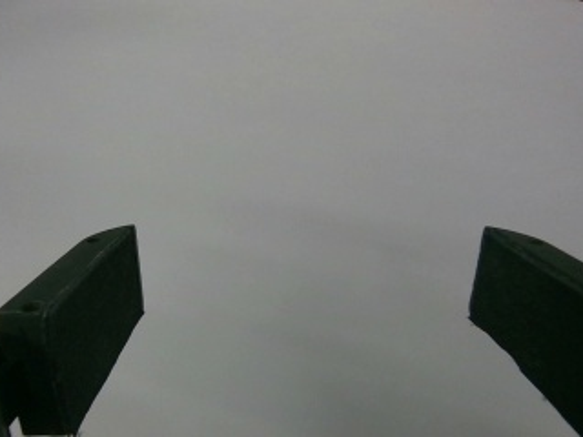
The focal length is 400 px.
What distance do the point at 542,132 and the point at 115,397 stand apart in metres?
0.254

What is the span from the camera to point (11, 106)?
252 mm

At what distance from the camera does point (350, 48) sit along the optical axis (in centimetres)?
30.3

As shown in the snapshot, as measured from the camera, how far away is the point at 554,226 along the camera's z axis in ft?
0.611

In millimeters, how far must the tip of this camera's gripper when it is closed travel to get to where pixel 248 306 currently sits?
57

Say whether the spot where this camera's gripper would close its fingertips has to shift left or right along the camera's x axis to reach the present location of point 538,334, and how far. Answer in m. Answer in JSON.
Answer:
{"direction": "right", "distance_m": 0.043}

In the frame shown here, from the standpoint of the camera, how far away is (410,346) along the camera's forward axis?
14.7cm

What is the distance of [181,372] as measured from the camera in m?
0.140

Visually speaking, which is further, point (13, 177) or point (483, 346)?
point (13, 177)

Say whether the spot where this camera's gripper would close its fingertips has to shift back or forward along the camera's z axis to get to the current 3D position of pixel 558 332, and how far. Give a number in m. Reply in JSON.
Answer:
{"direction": "back", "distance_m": 0.042}

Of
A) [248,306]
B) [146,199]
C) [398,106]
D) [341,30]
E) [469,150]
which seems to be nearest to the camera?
[248,306]

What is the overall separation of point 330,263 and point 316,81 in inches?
5.93

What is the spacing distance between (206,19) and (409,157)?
0.761 ft

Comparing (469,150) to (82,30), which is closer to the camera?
(469,150)

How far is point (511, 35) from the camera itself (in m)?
0.315

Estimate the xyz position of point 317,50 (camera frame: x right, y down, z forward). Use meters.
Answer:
(0.020, -0.128, 0.300)

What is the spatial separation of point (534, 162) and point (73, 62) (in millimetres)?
315

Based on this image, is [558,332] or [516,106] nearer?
[558,332]

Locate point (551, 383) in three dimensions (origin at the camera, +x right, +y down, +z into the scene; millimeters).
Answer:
(47, 30, 74)

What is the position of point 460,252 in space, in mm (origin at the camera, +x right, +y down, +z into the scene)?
(73, 15, 176)

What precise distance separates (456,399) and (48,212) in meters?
0.196

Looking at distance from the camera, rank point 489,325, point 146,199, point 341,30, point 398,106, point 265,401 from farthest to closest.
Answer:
point 341,30, point 398,106, point 146,199, point 265,401, point 489,325

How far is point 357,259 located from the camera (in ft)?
0.569

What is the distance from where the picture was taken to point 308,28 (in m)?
0.326

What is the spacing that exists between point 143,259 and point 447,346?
0.129 m

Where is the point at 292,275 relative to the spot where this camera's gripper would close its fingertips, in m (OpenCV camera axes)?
(-0.003, 0.018, 0.055)

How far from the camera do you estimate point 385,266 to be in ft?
0.560
